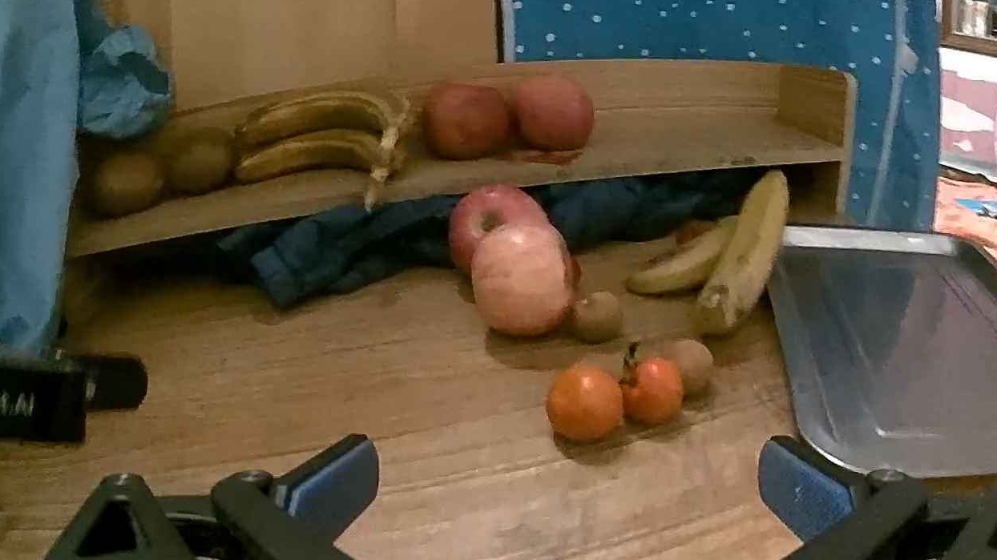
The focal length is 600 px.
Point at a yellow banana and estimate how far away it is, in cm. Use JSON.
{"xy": [728, 296], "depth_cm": 30.6}
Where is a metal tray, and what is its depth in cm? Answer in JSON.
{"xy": [924, 364], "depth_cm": 29.7}
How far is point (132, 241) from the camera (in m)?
0.35
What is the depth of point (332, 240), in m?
0.39
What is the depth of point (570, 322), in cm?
33.8
